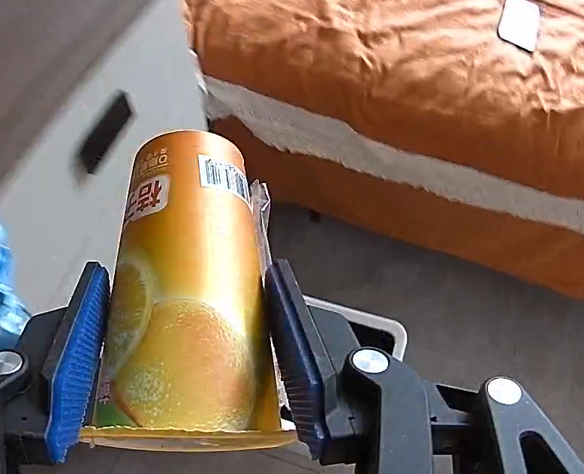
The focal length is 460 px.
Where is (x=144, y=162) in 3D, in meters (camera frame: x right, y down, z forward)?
(-0.043, -0.022, 0.130)

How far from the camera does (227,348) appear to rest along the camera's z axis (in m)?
0.098

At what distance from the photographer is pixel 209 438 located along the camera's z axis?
3.46 inches

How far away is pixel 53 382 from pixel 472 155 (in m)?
0.712

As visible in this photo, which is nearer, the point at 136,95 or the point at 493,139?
the point at 136,95

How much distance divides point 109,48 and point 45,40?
5.4cm

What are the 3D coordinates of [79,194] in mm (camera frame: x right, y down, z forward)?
(-177, -33, 357)

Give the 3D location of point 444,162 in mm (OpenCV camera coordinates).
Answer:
(248, -110, 710)

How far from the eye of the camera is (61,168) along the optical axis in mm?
319

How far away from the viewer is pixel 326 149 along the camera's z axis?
76.1 centimetres

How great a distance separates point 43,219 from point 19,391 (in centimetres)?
28.9

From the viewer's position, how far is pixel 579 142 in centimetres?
63.3

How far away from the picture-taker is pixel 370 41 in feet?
2.279

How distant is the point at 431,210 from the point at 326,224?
35.3cm

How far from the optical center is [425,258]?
109.5 centimetres

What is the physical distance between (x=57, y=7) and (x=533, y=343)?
1139 millimetres

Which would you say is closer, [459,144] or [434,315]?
[459,144]

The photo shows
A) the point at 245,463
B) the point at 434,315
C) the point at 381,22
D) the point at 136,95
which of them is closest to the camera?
the point at 136,95

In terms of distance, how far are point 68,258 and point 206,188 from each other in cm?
30.2

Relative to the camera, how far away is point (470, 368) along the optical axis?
97.1cm

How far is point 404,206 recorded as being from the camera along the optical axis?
0.849 meters

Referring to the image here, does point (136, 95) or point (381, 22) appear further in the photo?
point (381, 22)

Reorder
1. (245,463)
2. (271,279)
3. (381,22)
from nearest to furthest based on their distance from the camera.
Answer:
(271,279) → (381,22) → (245,463)
